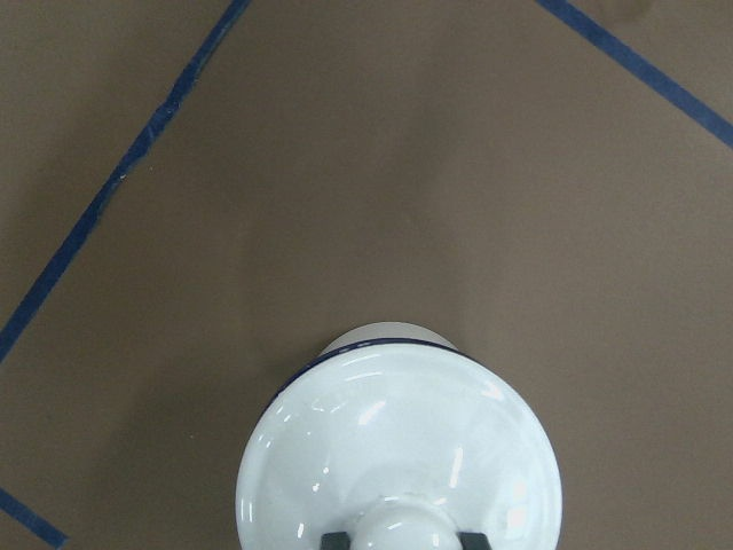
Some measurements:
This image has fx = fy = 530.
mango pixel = No mango visible
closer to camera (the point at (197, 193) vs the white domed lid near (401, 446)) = The white domed lid near (401, 446)
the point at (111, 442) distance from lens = 293mm
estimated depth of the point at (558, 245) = 281mm
